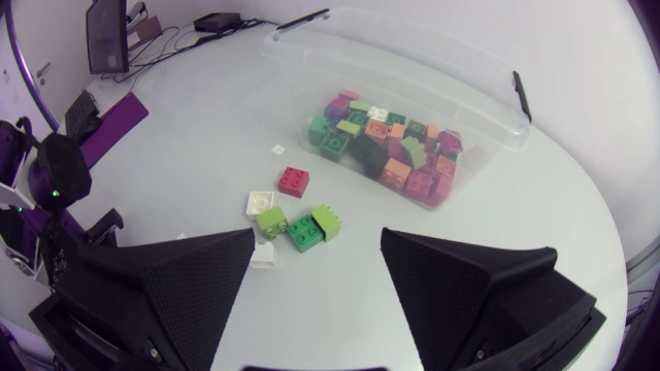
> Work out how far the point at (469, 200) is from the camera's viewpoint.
0.30 m
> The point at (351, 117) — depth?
0.25 m
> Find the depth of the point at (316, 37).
0.29 m
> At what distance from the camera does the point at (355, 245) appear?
0.27 m
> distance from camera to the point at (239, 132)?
0.39 m
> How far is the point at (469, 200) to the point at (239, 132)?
0.39 m
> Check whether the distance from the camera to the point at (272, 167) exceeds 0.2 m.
yes
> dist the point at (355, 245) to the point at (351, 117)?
0.15 m
